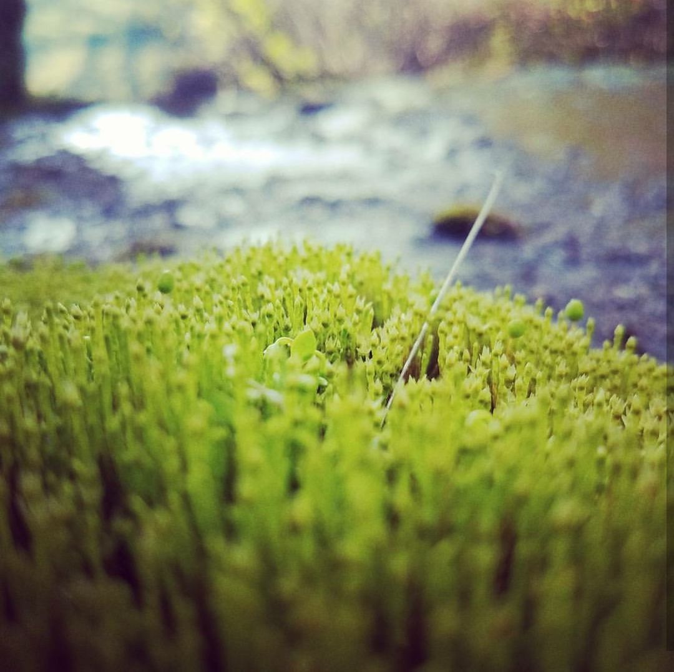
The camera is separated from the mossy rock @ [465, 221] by 2.69 meters.
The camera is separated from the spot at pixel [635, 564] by 1.21 meters.
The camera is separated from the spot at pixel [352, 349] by 1.44 meters.
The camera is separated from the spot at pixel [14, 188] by 3.17 meters.
